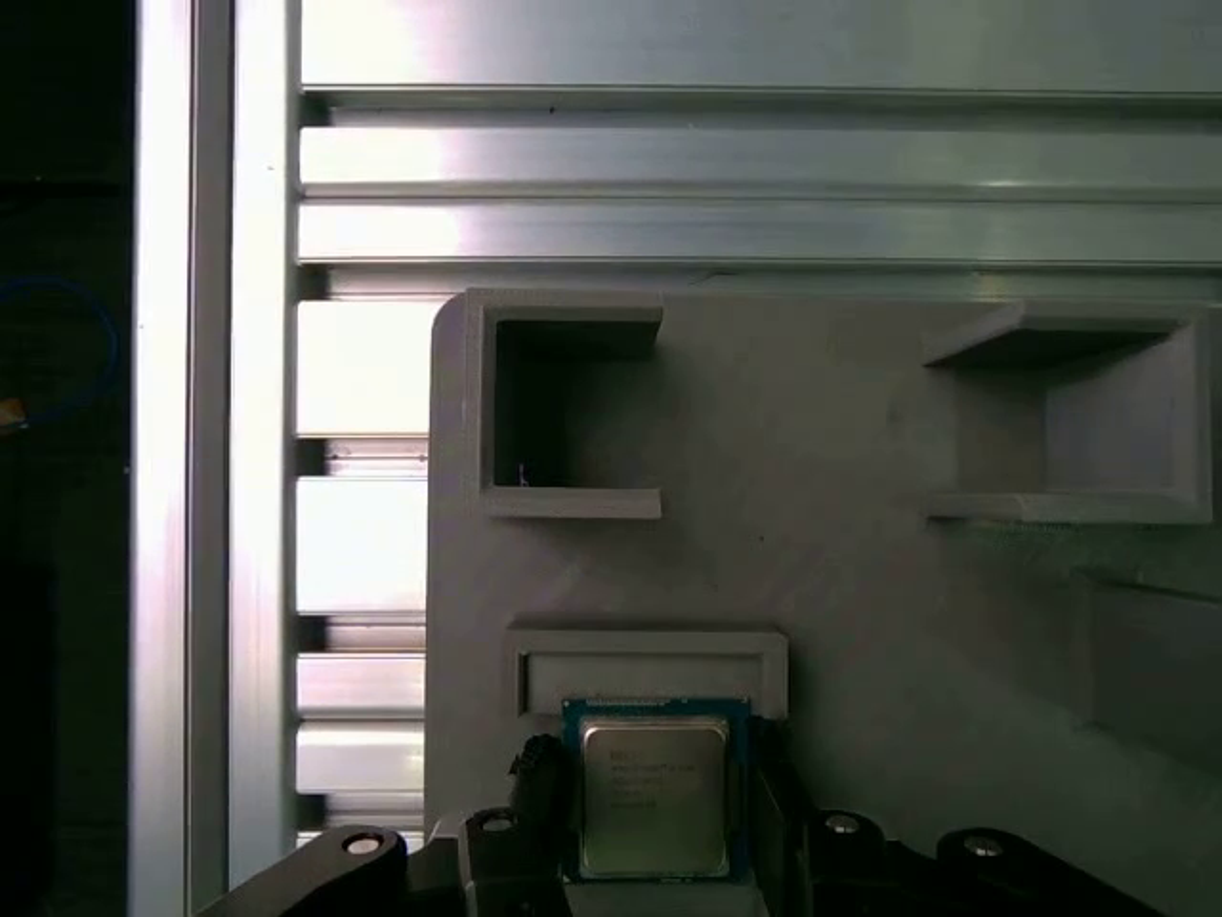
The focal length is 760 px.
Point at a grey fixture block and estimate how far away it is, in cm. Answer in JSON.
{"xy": [541, 342], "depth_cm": 14.7}
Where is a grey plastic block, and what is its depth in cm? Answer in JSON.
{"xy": [1079, 400], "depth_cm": 15.3}
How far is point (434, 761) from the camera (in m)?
0.160
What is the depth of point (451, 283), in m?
0.176
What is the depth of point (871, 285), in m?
0.176
